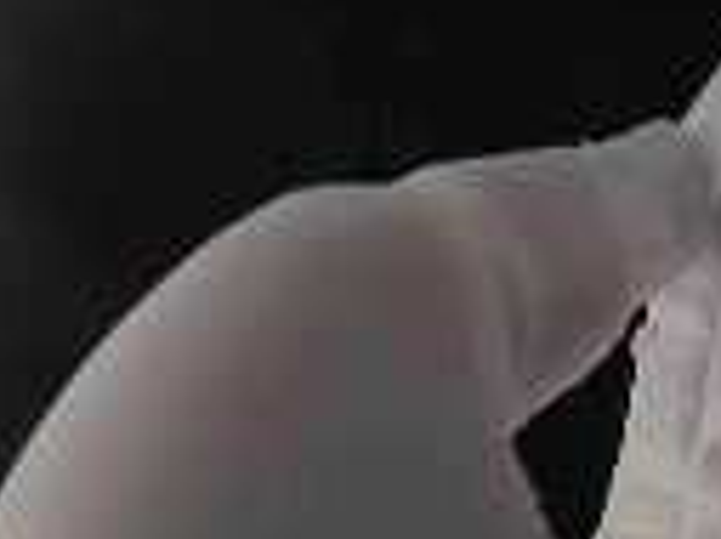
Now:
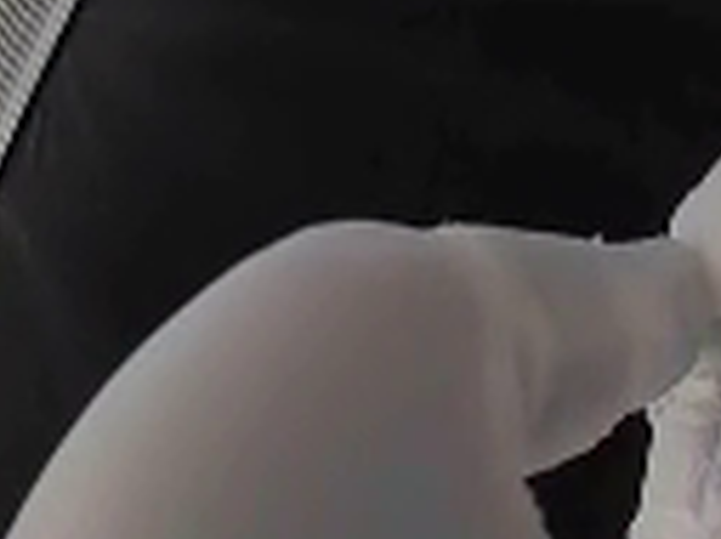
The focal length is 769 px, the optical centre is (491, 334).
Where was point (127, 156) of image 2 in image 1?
[49, 59]
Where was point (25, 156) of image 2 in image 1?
out of view
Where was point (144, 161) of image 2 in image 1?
[66, 58]
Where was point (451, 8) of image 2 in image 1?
out of view
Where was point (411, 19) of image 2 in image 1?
out of view
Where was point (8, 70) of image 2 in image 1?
out of view
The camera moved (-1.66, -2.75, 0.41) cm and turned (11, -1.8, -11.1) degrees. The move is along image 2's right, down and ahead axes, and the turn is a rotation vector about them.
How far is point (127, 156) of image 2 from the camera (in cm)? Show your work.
In image 1: (49, 59)
Lens distortion: too large to triangulate
Depth ≈ 103.3 cm
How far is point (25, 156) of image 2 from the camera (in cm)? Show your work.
In image 1: out of view, so can't triangulate
Depth ≈ 117.5 cm
